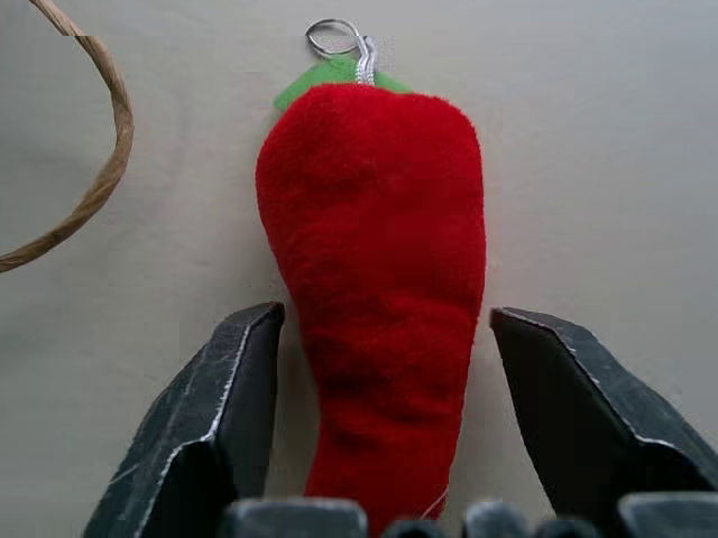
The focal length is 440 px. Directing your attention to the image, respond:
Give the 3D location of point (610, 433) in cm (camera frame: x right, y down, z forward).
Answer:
(3.7, 2.4, 6.3)

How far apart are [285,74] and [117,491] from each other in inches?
4.65

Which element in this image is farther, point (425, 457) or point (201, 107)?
point (201, 107)

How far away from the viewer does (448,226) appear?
0.097 meters

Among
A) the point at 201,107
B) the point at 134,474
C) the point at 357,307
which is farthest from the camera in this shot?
the point at 201,107

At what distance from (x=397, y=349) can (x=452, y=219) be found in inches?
1.25

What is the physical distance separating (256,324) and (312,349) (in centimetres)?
1.3

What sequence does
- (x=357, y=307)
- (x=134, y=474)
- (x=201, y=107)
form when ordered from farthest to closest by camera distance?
(x=201, y=107) → (x=357, y=307) → (x=134, y=474)

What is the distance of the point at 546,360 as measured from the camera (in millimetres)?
80

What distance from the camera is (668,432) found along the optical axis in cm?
6.0

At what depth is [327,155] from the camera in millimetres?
90

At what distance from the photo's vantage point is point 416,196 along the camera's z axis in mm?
95

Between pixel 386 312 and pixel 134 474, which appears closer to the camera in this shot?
pixel 134 474

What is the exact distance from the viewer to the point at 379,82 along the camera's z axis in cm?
13.4

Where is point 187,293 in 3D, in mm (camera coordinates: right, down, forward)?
(-43, 6, 114)

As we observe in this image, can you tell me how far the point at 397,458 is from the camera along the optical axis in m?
0.089

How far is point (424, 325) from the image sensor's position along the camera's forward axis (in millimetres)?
91

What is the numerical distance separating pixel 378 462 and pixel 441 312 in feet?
0.109

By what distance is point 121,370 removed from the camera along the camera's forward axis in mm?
107

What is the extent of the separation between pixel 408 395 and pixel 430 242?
1.24 inches

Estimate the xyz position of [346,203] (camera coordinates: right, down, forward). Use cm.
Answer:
(-0.2, -1.3, 9.0)

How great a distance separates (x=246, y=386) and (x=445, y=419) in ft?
0.144

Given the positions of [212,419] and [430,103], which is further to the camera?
[430,103]
